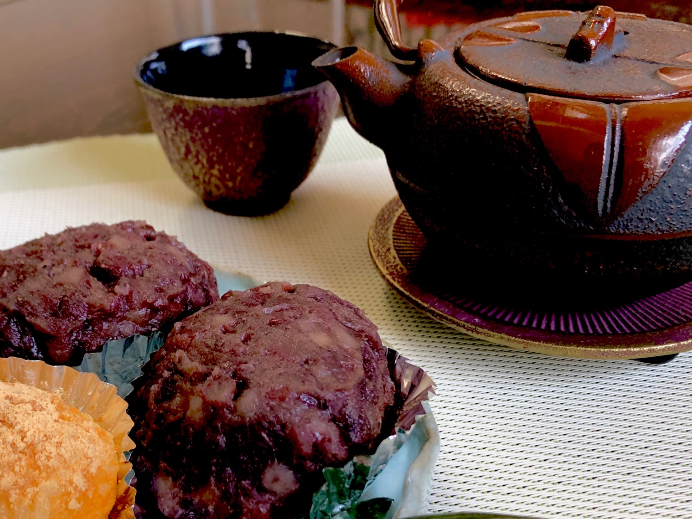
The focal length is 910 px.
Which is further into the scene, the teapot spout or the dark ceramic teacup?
dark ceramic teacup
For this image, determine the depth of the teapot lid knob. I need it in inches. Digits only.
11.3
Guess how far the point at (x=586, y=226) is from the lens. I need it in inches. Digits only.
10.9
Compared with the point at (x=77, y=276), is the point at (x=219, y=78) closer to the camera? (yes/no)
No.
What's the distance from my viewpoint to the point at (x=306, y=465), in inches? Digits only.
9.4
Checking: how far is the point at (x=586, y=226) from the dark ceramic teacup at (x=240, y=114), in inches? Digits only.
6.1
